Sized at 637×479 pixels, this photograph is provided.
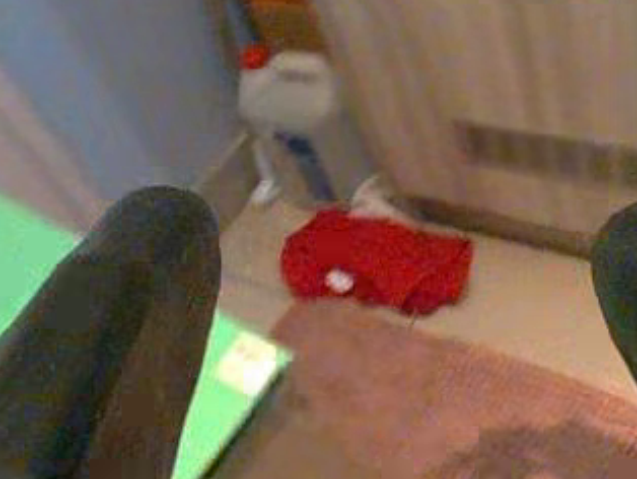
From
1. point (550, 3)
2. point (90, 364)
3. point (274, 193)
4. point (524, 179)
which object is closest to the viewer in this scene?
point (90, 364)

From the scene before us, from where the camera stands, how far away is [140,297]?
7.6cm

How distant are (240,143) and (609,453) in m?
0.618

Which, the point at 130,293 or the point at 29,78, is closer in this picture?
the point at 130,293

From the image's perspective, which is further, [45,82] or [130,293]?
[45,82]

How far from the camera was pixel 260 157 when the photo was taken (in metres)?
1.130

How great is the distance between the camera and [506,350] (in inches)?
35.79

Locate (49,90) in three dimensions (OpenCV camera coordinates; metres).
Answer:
(-0.305, -0.170, 0.943)

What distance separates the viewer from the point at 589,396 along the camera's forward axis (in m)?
0.846

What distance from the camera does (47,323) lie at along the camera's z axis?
7.2 centimetres

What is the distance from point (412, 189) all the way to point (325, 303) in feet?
0.569

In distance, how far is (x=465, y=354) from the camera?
91.2 centimetres

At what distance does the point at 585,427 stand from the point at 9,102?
694mm

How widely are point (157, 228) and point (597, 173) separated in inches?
31.47

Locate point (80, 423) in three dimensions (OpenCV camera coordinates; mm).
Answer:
(-18, 14, 64)

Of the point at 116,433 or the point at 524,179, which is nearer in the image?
the point at 116,433

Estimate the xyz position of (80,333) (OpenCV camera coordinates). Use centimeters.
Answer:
(-2.0, 0.8, 7.0)

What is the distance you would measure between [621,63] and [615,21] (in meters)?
0.045

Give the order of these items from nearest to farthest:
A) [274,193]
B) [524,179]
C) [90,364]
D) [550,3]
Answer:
[90,364]
[550,3]
[524,179]
[274,193]

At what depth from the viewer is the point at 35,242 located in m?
0.486

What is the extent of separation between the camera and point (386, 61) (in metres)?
0.865

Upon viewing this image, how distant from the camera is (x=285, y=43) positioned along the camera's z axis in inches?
40.36

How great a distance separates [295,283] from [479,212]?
246mm
